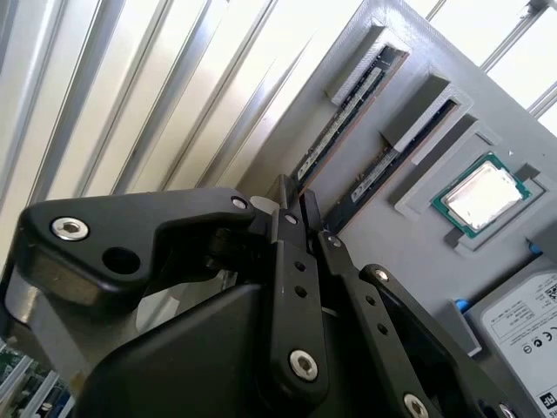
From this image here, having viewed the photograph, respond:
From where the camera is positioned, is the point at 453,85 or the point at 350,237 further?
the point at 350,237

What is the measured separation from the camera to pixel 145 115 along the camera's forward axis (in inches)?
7.16

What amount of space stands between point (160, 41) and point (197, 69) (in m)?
0.021

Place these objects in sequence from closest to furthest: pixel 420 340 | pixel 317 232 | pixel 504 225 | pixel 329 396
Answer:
pixel 329 396, pixel 420 340, pixel 317 232, pixel 504 225

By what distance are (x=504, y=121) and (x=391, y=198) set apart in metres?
0.067

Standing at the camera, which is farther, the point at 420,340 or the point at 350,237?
the point at 350,237

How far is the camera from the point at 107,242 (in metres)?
0.067

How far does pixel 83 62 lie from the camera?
0.171 meters

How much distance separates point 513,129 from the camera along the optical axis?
173mm

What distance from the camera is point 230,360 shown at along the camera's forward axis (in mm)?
64

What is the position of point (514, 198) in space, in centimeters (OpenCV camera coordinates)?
(12.5, -0.5, 18.0)

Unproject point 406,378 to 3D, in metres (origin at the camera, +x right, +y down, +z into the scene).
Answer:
(0.026, 0.035, 0.070)

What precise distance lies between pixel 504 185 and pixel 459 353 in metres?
0.119

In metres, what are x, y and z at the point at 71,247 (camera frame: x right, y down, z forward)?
(-0.037, 0.007, 0.062)

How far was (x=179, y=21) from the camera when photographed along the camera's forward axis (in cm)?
16.1

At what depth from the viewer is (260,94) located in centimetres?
17.4

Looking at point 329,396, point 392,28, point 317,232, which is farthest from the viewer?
point 392,28

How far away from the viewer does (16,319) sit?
68mm

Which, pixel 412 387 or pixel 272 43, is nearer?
pixel 412 387

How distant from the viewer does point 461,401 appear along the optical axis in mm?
79

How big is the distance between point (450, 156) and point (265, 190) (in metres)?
0.098

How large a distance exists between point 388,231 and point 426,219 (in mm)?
22

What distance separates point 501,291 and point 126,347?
0.227 m
